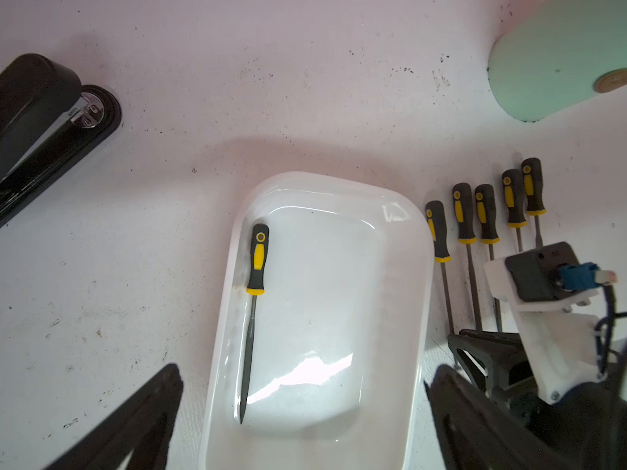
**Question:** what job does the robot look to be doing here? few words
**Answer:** Moving small hand tools into a tray

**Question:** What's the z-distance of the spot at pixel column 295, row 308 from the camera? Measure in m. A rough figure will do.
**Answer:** 0.26 m

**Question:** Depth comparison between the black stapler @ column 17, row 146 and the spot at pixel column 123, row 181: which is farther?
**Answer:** the spot at pixel column 123, row 181

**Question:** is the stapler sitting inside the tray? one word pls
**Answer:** No

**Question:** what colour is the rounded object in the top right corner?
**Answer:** Pale mint green

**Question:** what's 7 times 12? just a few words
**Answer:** It's 84

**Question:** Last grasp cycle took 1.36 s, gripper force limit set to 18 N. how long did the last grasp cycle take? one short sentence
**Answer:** The last grasp cycle took 1.36 s.

